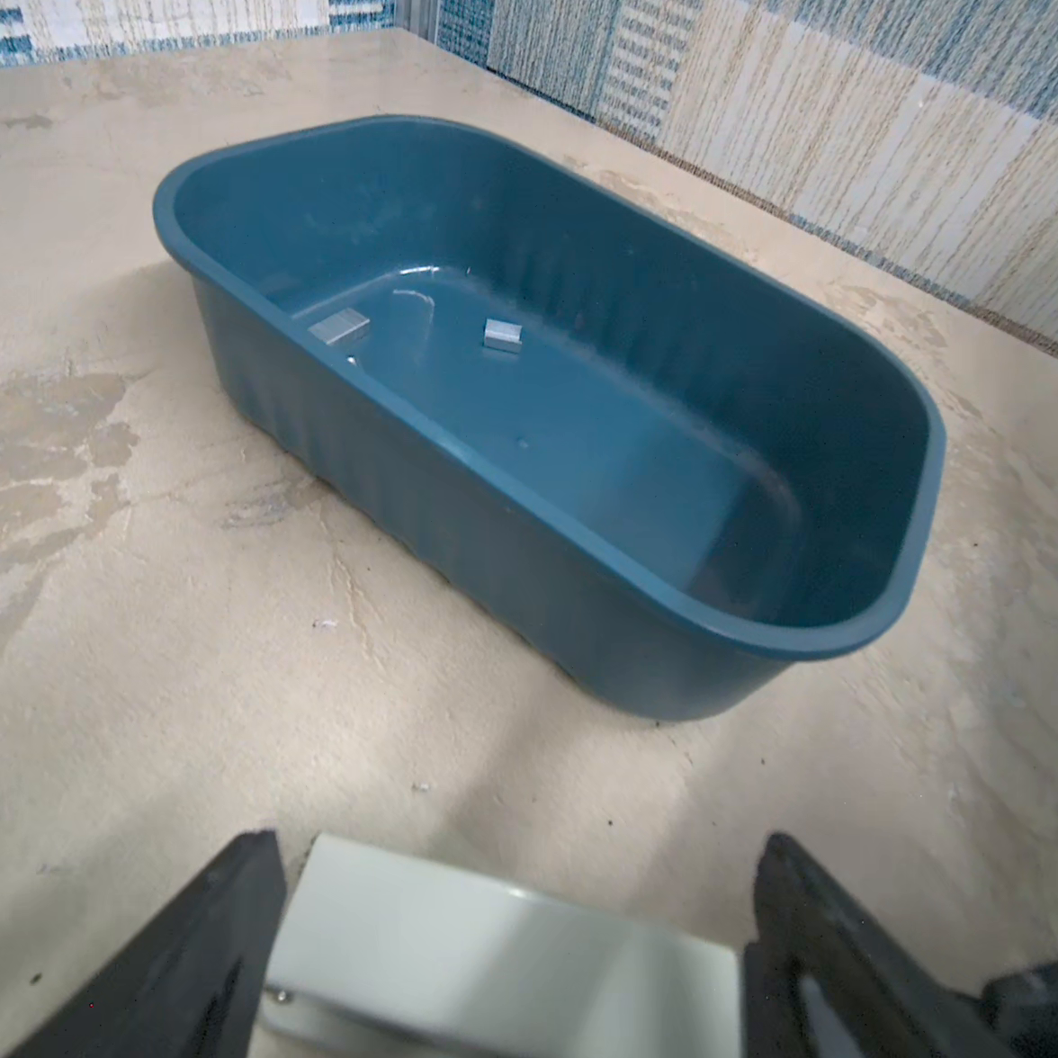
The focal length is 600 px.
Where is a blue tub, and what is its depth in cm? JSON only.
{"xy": [664, 481], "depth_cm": 24.8}
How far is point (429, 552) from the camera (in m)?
0.19
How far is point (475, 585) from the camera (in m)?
0.18
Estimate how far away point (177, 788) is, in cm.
14.5
